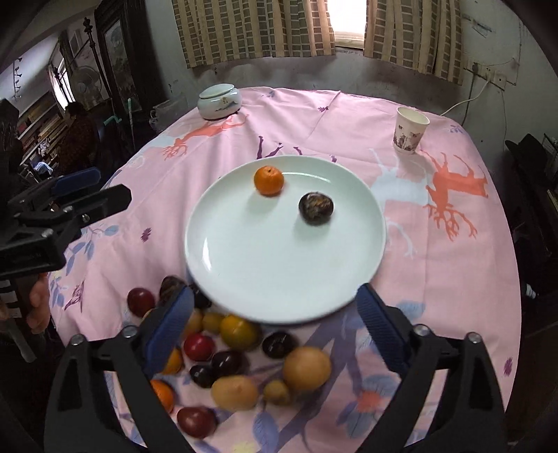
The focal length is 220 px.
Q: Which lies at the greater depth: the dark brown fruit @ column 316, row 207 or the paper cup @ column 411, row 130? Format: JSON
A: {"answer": "paper cup"}
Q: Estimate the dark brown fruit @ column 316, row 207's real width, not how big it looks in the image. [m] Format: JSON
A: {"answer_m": 0.044}
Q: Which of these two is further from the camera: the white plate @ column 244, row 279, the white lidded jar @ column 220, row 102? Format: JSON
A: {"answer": "white lidded jar"}
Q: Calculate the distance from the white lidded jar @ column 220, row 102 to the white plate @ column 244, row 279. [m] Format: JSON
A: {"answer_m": 0.506}
